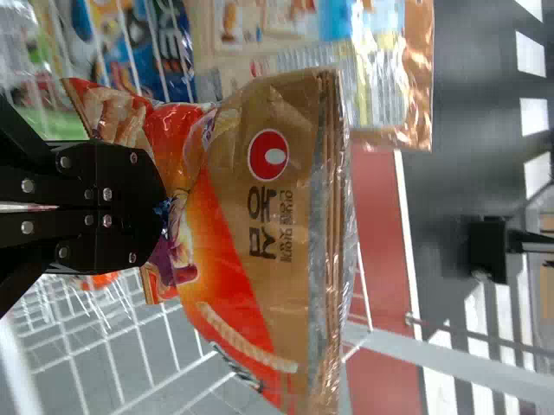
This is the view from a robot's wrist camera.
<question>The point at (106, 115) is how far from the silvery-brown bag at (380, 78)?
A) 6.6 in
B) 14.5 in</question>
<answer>A) 6.6 in</answer>
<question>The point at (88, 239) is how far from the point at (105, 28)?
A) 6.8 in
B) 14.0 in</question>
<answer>B) 14.0 in</answer>
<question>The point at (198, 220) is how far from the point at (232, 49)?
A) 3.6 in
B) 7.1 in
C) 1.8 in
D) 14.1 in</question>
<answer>B) 7.1 in</answer>
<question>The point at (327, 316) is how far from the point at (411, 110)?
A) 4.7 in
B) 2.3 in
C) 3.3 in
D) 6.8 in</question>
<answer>D) 6.8 in</answer>
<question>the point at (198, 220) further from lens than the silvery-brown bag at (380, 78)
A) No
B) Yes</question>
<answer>A) No</answer>
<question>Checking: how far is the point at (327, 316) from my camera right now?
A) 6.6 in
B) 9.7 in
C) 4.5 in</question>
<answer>C) 4.5 in</answer>
